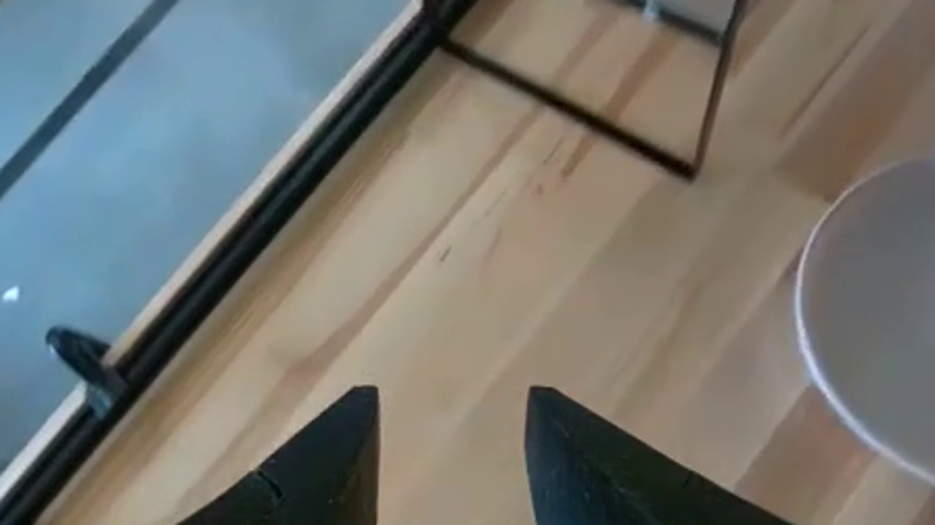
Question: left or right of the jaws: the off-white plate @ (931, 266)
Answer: In the photo, the off-white plate is found to the right of the gripper.

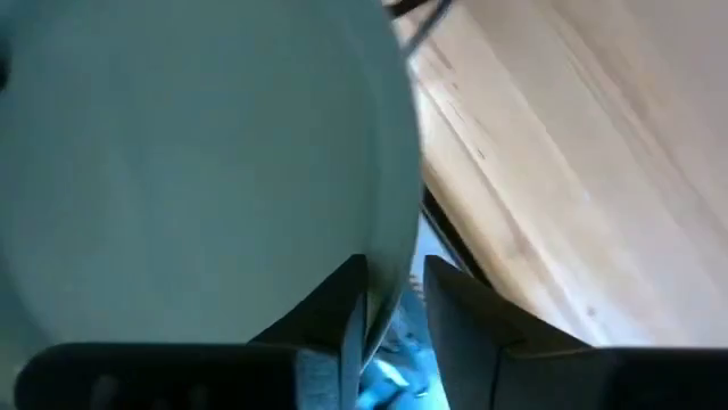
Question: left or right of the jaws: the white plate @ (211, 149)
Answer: In the photo, the white plate is found to the left of the gripper.

